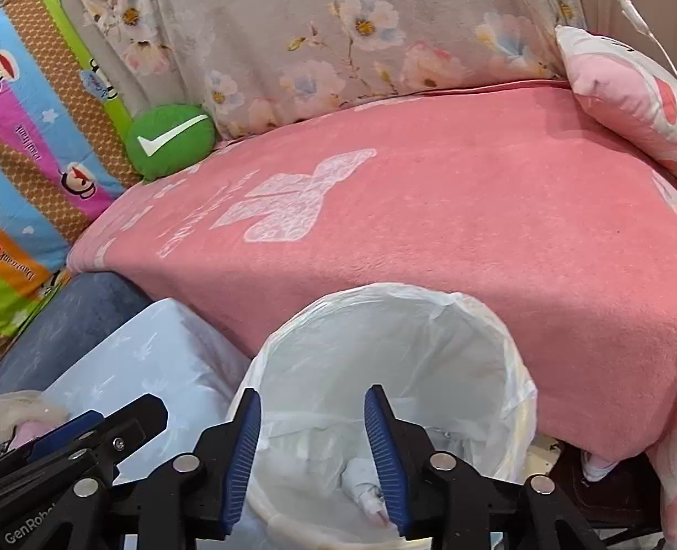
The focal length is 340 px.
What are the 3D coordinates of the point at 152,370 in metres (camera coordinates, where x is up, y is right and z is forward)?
(-0.116, -0.235, 0.373)

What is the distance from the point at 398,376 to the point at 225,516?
0.36 meters

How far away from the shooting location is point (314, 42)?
30.49 inches

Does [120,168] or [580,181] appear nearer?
[580,181]

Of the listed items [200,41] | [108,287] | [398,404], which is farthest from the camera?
[200,41]

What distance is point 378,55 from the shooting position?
0.75 metres

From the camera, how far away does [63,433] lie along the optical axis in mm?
128

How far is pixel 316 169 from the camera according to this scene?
1.920 feet

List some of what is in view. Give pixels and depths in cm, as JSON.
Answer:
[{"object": "white plastic liner", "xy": [420, 343], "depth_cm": 34.6}, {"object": "bed", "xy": [475, 220], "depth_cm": 33.3}, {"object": "white glove", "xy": [364, 484], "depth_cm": 36.4}, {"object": "light blue palm-print tabletop", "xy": [155, 359], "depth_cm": 38.8}]

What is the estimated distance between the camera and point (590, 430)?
0.895 feet

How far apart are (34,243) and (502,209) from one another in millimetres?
1215

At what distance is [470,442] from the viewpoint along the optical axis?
0.35 meters

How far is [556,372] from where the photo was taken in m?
0.27

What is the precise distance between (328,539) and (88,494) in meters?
0.17

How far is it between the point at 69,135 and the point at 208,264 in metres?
0.95

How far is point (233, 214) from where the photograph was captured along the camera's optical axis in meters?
0.54

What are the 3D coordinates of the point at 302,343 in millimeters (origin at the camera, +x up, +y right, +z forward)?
(-69, -36, 342)

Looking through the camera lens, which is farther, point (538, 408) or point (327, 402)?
point (327, 402)
